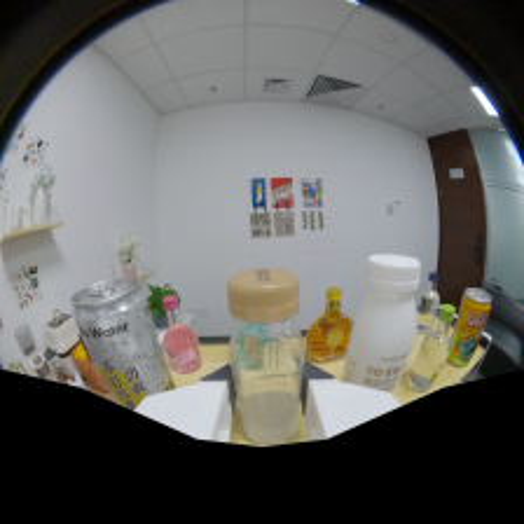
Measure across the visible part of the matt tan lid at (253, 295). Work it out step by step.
Actual size ≈ 3.0 cm
Edges: (228, 295), (298, 295)
Apparent size = 298 - 228 = 70 px
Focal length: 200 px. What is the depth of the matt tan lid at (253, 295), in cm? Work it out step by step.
Distance = focal length * actual size / apparent size = 200 * 3.0 / 70 = 8.6 cm
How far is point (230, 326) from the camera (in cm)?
209.4
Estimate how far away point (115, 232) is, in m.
1.11
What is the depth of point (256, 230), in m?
1.90
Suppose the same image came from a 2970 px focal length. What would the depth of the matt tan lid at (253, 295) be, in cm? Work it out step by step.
Distance = focal length * actual size / apparent size = 2970 * 3.0 / 70 = 127.3 cm
